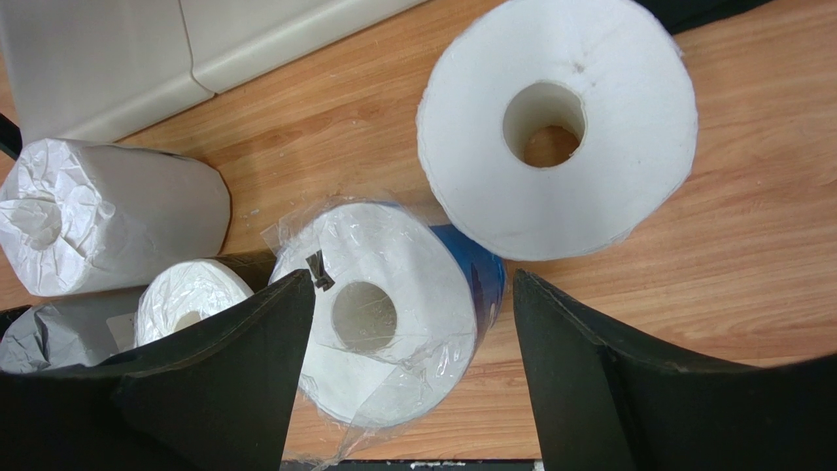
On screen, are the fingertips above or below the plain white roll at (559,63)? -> Below.
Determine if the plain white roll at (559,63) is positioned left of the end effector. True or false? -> False.
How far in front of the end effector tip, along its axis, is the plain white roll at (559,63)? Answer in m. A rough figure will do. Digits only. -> 0.08
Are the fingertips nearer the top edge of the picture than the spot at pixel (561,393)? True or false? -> True.
